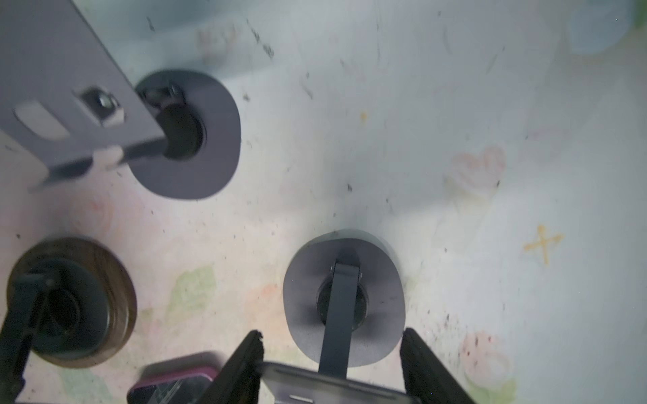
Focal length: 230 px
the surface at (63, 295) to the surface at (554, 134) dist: 35.2cm
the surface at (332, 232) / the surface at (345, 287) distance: 3.8cm
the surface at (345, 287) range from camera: 14.0cm
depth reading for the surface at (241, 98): 15.6cm
